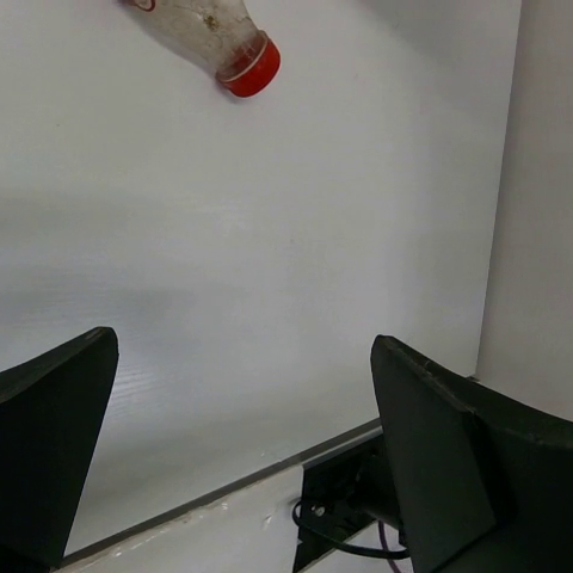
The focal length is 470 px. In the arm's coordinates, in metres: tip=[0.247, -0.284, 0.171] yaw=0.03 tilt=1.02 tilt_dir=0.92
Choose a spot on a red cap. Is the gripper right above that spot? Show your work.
Red cap: pixel (258, 74)
Going straight down, the gripper lands at: (51, 289)
Error right in the picture ~ 0.119 m
Error up in the picture ~ 0.127 m
Picture right, in the arm's axes = (cos(yaw), sin(yaw)) = (cos(0.03), sin(0.03)) = (1.000, 0.030)
Picture up, in the arm's axes = (-sin(yaw), cos(yaw)) = (-0.030, 1.000)
Move = error right * picture right + error up * picture up = 0.119 * (1.000, 0.030) + 0.127 * (-0.030, 1.000) = (0.115, 0.131) m
Target = tip + move = (0.247, -0.284) + (0.115, 0.131) = (0.362, -0.153) m
Length of the move = sqrt(0.115**2 + 0.131**2) = 0.174 m
Lined up (within 0.02 m)? 0.174 >= 0.02, so no
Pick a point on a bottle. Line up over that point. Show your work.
Bottle: pixel (219, 30)
Going straight down, the gripper lands at: (51, 289)
Error right in the picture ~ 0.084 m
Error up in the picture ~ 0.144 m
Picture right, in the arm's axes = (cos(yaw), sin(yaw)) = (cos(0.03), sin(0.03)) = (1.000, 0.030)
Picture up, in the arm's axes = (-sin(yaw), cos(yaw)) = (-0.030, 1.000)
Move = error right * picture right + error up * picture up = 0.084 * (1.000, 0.030) + 0.144 * (-0.030, 1.000) = (0.080, 0.147) m
Target = tip + move = (0.247, -0.284) + (0.080, 0.147) = (0.327, -0.137) m
Length of the move = sqrt(0.080**2 + 0.147**2) = 0.167 m
Lined up before the move (within 0.02 m)? 0.167 >= 0.02, so no
